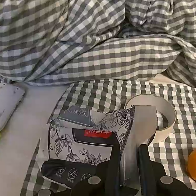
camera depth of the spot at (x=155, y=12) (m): 0.281
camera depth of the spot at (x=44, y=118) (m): 0.257
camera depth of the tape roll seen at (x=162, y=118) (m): 0.260
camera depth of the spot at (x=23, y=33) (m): 0.198
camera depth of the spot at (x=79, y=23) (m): 0.258
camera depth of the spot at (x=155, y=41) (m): 0.289
